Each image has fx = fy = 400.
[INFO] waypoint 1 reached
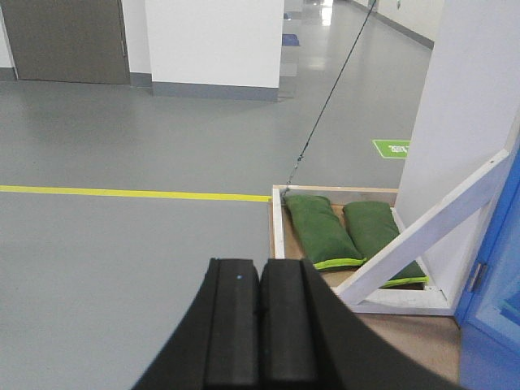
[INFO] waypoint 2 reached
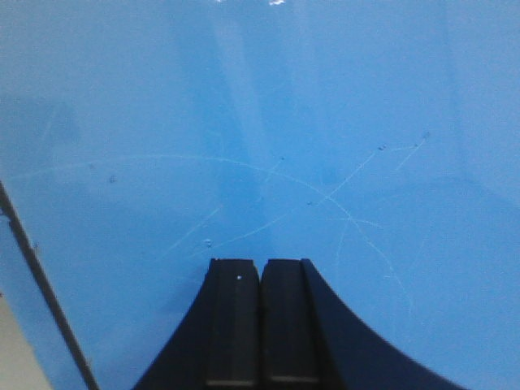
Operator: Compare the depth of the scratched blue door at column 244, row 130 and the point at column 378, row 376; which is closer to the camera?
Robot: point at column 378, row 376
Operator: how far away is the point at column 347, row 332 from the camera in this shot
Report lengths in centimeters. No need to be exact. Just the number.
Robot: 8
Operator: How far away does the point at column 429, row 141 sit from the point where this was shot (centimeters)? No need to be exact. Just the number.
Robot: 15
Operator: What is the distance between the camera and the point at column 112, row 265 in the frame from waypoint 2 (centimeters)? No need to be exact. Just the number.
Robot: 13
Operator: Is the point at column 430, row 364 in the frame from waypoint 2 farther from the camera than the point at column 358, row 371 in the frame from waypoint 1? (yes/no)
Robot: yes
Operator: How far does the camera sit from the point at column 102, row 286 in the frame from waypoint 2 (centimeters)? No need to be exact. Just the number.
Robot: 13
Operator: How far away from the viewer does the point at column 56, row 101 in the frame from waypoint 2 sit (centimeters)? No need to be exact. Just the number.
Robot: 12
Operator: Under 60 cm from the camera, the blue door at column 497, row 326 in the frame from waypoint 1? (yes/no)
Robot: no
